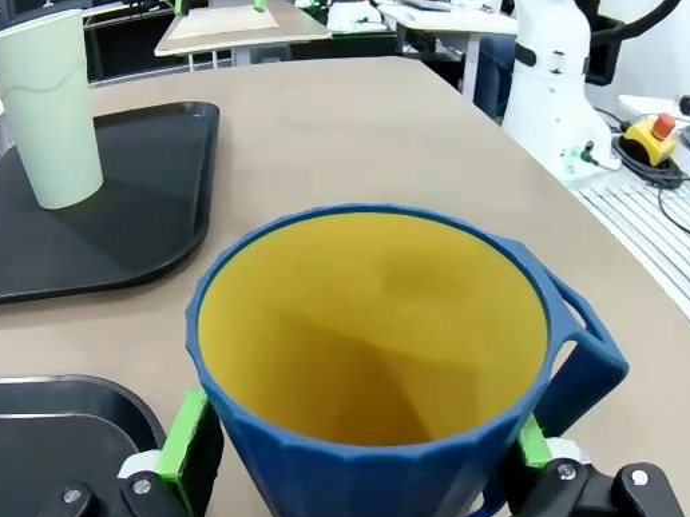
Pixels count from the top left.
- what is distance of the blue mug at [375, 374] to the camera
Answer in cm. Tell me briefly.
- About 15.3 cm from the camera.
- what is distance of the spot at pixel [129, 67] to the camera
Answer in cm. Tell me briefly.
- About 389.2 cm from the camera.
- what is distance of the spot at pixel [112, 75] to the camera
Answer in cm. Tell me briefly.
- About 389.5 cm from the camera.
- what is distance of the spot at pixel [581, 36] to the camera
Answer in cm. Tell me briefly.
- About 59.1 cm from the camera.
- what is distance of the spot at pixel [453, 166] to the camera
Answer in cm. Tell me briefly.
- About 41.9 cm from the camera.
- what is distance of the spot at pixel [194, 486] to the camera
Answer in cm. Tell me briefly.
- About 10.3 cm from the camera.
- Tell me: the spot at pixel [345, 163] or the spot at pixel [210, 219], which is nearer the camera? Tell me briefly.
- Should be the spot at pixel [210, 219].
